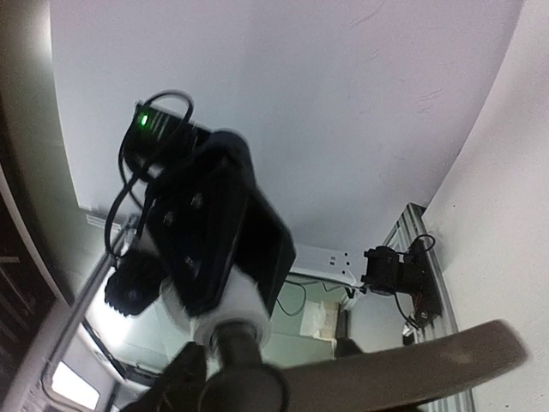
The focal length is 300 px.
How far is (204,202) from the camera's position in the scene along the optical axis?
16.0cm

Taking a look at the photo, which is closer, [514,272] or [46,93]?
[514,272]

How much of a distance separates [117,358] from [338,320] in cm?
323.9

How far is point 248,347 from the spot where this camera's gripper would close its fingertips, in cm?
2.0

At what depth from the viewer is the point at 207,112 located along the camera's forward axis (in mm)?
594

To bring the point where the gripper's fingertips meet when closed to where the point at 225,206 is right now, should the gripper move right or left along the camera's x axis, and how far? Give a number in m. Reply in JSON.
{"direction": "left", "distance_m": 0.024}

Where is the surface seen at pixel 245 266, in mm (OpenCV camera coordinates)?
(-15, 39, 188)

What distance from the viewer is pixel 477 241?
427 mm

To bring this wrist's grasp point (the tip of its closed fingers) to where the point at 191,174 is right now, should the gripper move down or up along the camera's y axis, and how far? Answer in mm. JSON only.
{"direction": "up", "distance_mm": 71}

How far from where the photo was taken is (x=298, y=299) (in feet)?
3.374

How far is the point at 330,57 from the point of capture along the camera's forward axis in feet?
1.602

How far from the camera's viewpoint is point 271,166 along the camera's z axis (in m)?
0.661

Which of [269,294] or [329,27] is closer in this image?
[269,294]

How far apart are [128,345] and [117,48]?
2944 millimetres

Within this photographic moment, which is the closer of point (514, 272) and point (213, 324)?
point (213, 324)

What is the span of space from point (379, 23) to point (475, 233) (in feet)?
1.343

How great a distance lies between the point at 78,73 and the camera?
0.551m

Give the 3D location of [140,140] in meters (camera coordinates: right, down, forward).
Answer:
(-0.106, -0.055, 0.225)

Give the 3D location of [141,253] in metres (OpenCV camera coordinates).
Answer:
(-0.094, 0.035, 0.205)

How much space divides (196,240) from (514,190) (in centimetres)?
47.3

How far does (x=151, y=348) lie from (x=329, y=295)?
226.7cm

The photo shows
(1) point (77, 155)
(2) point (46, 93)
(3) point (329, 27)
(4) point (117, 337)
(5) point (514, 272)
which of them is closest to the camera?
(5) point (514, 272)

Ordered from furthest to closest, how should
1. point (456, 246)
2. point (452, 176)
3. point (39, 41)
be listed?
point (39, 41)
point (452, 176)
point (456, 246)

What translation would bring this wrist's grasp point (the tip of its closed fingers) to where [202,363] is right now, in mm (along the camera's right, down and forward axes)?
(-28, 10, 9)

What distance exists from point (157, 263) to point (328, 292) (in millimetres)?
847

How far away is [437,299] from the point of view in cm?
47.8

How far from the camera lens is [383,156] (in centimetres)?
60.0
